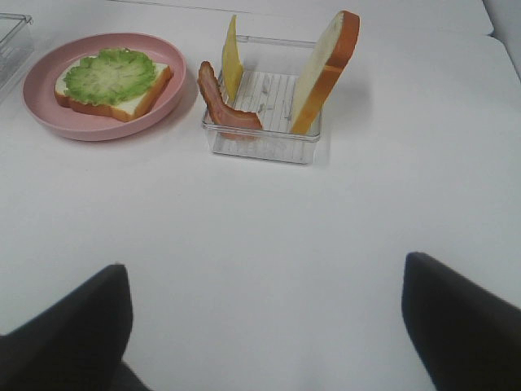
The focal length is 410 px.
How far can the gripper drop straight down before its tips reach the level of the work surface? I'd estimate 23.8 centimetres.
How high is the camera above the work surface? It's 35.0 centimetres up.
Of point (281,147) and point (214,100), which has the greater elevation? Point (214,100) is higher.
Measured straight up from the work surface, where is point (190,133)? It's 0.0 centimetres up.
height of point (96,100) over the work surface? Its height is 2.6 centimetres.
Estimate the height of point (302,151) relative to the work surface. Its height is 2.1 centimetres.
